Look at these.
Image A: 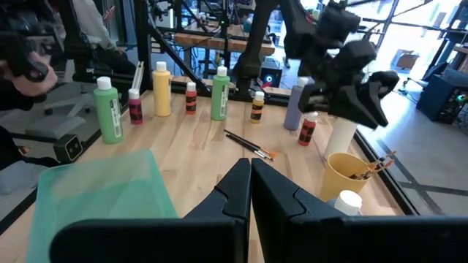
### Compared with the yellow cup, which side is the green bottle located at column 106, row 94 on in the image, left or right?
left

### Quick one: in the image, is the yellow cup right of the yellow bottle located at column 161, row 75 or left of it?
right

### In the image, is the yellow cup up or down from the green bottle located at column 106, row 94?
down

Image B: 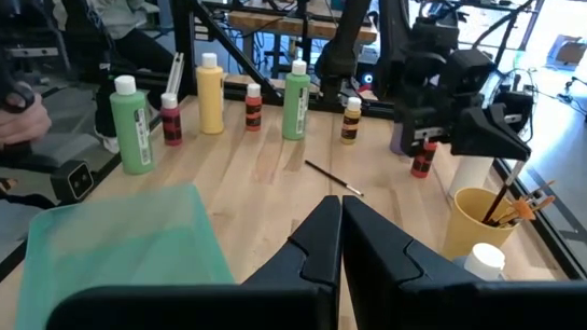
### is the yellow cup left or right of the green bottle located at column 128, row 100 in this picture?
right

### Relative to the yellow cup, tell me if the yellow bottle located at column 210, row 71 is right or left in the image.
left

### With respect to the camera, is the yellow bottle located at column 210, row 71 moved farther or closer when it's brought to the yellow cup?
closer

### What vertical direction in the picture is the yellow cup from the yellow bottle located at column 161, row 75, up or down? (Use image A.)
down

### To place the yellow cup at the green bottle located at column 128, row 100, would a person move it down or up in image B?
up

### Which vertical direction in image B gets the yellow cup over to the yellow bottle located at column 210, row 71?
up

